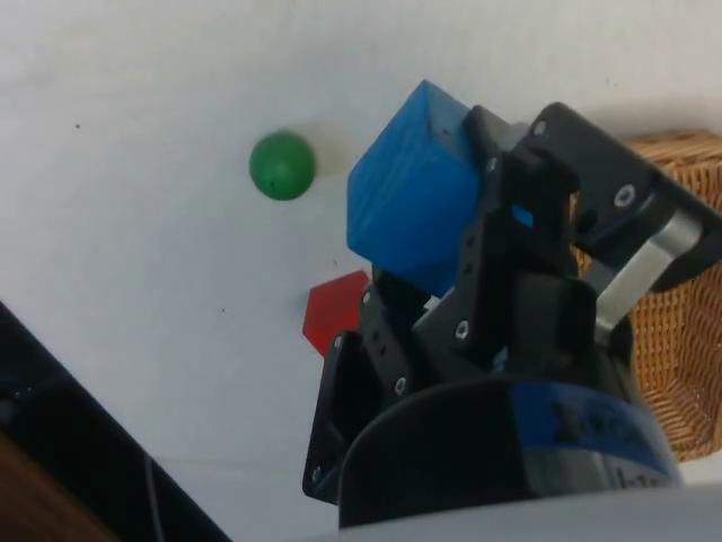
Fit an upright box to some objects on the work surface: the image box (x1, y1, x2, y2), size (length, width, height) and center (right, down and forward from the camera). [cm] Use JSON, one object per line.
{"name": "green ball", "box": [249, 131, 316, 200], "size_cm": [3.7, 3.7, 4.1], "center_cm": [-4.9, -7.4, 44.8]}

